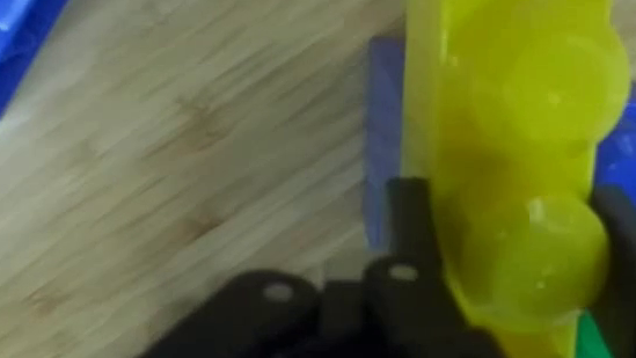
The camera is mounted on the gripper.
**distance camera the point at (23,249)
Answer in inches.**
That's 10.9 inches.

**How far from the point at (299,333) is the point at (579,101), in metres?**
Somewhere around 0.067 metres.

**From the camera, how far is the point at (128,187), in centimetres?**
Depth: 27.1 centimetres.

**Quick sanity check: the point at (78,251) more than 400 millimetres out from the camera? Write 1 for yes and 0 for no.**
0

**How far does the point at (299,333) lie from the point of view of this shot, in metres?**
Approximately 0.116 metres.

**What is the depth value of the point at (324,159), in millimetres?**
Approximately 272 millimetres.

